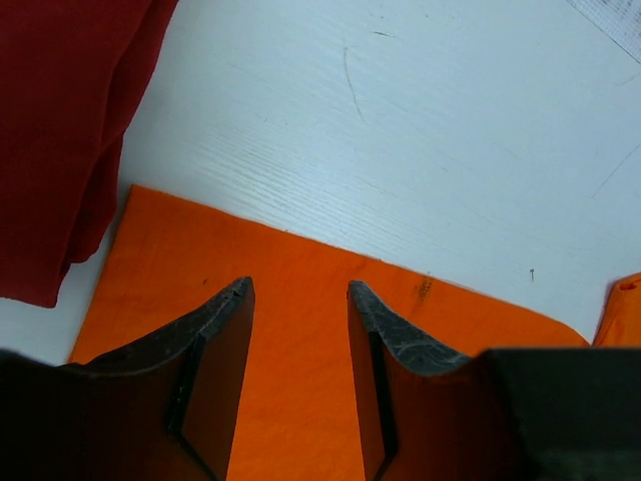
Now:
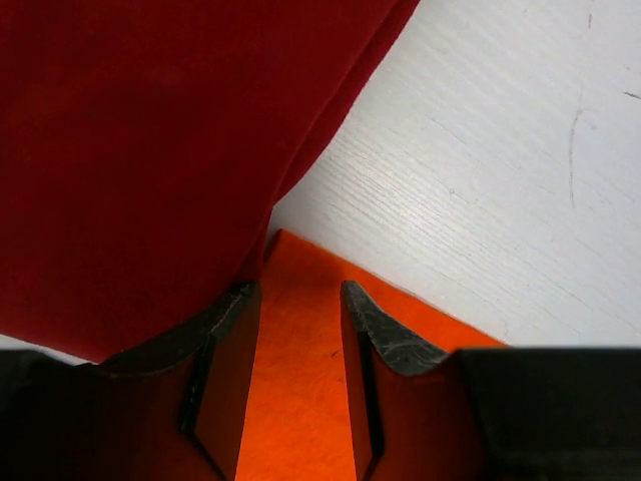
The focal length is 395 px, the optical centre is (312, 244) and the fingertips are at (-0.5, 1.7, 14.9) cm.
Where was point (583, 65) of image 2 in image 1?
[338, 15]
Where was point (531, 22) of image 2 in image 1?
out of view
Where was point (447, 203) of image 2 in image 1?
[263, 129]
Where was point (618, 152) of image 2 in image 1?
[384, 76]
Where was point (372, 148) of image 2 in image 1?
[191, 94]
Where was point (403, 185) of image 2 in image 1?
[225, 121]
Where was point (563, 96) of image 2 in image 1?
[330, 38]
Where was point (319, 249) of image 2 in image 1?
[171, 197]
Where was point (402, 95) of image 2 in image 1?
[201, 48]
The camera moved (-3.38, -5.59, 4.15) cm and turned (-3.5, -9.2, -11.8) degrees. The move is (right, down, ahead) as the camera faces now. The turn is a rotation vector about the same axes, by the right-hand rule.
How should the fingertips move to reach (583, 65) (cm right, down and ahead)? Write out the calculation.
Match in image 1: (338, 15)
Lens distortion: small
Without the rotation = (338, 15) rotated by (3.5, 9.2, 11.8) degrees = (458, -9)
Disparity in x = 458 - 583 = -125 px
Pixels from centre = 458 - 312 = 146 px
Depth = (focal length * move right - pixels from centre * move ahead) / disparity = (395 * (-3.38) - 146 * 4.15) / (-125) = (-1335.1 - 605.9) / (-125) = -1941 / (-125) = 15.5 cm
Right of the camera ~ 10.8 cm
Down from the camera ~ -7.2 cm
From the fingertips = (right, down, depth) - fingertips = (10.8, -7.2, 15.5) - (-0.5, 1.7, 14.9) = (11.3, -8.9, 0.6) cm
Would closing now pinch that exact spot? no
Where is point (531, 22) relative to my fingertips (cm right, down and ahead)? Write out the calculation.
Match in image 1: out of view, so can't triangulate
Depth ~ 14.4 cm
Right of the camera ~ 8.1 cm
Down from the camera ~ -8.2 cm
From the fingertips = (right, down, depth) - fingertips = (8.1, -8.2, 14.4) - (-0.5, 1.7, 14.9) = (8.6, -9.9, -0.5) cm
Would closing now pinch that exact spot? no
